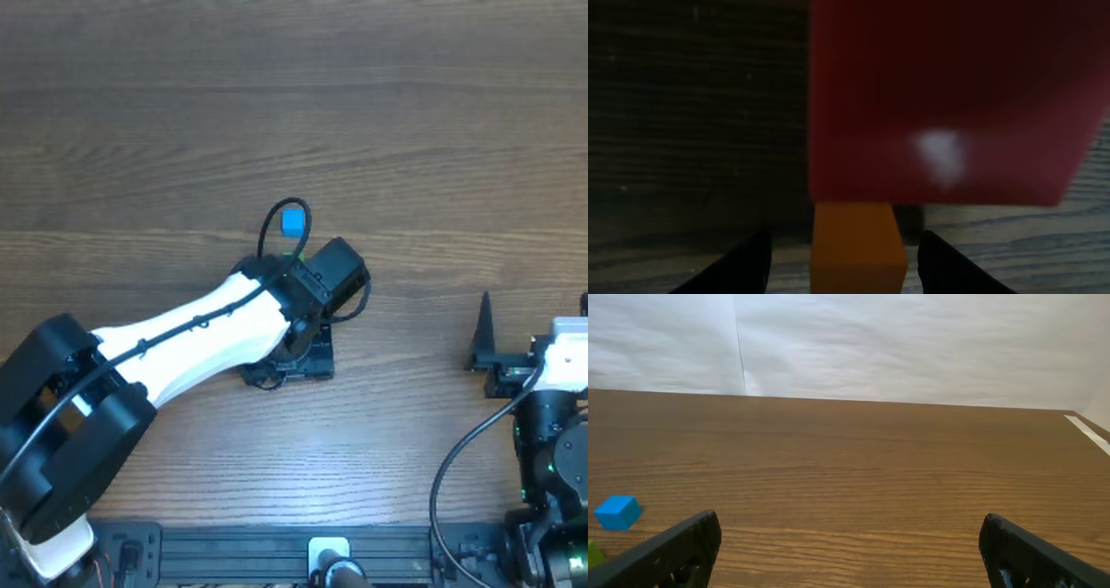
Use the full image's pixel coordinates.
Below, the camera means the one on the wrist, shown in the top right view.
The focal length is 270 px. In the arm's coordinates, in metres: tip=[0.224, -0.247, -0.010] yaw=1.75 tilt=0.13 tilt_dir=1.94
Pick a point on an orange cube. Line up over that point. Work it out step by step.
Orange cube: at (857, 250)
Where the gripper would land: (843, 240)
Gap right in the picture ≈ 0.003 m
Gap up in the picture ≈ 0.020 m (measured parallel to the ground, though from here the point appears below the landing spot)
Picture right, in the arm's axes = (cos(yaw), sin(yaw)) = (cos(1.75), sin(1.75)) = (-0.178, 0.984)
Picture up, in the arm's axes = (-sin(yaw), cos(yaw)) = (-0.984, -0.178)
Move = gap right × picture right + gap up × picture up = 0.003 × (-0.178, 0.984) + 0.020 × (-0.984, -0.178) = (-0.020, -0.001) m
Goal = tip + move = (0.224, -0.247) + (-0.020, -0.001) = (0.204, -0.248) m
Distance to move = √((-0.020)² + (-0.001)²) = 0.02002 m
Already lined up (within 0.02 m)? 0.02002 ≥ 0.02, so no
